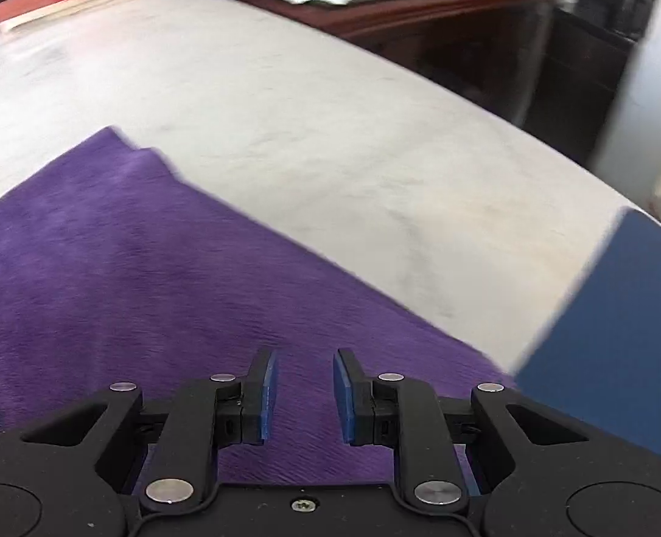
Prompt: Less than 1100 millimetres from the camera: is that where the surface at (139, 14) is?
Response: Yes.

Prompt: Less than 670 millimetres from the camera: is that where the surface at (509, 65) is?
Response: No.

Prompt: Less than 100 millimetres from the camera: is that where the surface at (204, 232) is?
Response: No.

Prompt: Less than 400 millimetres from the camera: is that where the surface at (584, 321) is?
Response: Yes.

